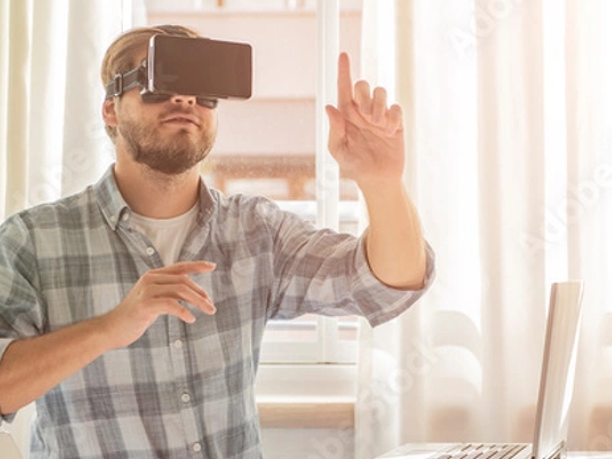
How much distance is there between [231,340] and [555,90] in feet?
2.96

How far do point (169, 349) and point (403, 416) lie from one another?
676 mm

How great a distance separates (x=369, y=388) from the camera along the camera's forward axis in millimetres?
2050

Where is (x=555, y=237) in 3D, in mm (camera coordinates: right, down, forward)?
(473, 15, 2080)

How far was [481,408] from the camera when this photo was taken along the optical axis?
2.05 m

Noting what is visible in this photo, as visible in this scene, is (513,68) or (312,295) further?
(513,68)

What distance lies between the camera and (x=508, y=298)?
206 cm

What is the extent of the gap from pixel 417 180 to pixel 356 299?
2.06 feet

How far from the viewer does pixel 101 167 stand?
214 cm

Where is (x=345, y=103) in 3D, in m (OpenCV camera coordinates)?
(0.05, -0.16, 1.36)

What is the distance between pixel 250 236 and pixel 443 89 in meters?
0.65

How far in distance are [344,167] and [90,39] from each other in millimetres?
938

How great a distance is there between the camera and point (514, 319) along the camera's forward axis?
2.06 meters

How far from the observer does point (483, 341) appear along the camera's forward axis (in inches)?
80.9

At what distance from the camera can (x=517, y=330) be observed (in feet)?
6.74

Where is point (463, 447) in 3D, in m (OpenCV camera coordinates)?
(0.22, 0.31, 1.55)

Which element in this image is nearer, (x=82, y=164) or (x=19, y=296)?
(x=19, y=296)

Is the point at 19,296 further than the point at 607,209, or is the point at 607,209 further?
the point at 607,209

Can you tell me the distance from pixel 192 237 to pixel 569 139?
843 millimetres

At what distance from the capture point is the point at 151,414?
4.86 feet

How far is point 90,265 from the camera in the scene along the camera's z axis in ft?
5.01
